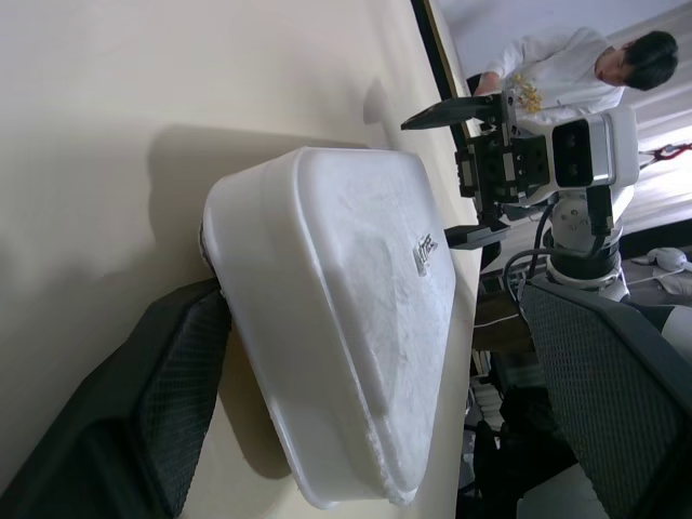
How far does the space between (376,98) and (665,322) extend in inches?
13.75

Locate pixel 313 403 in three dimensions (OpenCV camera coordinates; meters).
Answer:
(-0.007, 0.029, 0.088)

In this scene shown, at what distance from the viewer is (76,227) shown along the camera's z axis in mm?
77

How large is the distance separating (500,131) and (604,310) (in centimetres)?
22.8

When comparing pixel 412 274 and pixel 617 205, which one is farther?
pixel 617 205

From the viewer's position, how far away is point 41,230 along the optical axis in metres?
0.072

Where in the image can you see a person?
(551, 77)

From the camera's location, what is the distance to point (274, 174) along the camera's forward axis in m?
0.083

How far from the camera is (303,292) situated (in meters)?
0.083

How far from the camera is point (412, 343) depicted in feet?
0.374

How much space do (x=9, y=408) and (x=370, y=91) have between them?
0.267 meters

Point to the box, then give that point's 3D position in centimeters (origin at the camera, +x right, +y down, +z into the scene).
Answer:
[347,323], at (0.0, 1.2, 8.3)

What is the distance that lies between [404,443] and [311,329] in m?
0.032

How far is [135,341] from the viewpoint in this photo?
0.067 m

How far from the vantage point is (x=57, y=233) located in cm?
7.4

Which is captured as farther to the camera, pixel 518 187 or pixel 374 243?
pixel 518 187

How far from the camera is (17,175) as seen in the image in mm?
70

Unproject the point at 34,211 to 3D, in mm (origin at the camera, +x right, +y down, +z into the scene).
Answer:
(-53, -8, 71)

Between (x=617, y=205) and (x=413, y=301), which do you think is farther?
(x=617, y=205)
